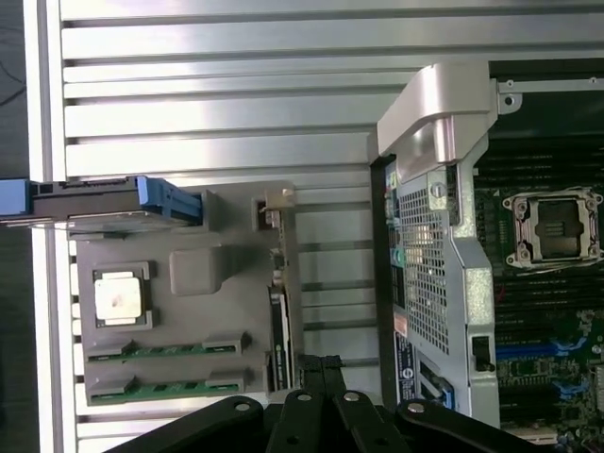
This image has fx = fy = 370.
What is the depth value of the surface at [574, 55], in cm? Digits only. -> 38.8
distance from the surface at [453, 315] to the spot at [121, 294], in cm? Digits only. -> 29.1
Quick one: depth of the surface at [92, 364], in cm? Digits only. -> 36.2
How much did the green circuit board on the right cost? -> Can't tell from the photo.
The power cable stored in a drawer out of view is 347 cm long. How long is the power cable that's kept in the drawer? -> 347 cm
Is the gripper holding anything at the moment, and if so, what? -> Nothing that can be seen.
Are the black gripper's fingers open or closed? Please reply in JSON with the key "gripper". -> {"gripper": "closed"}
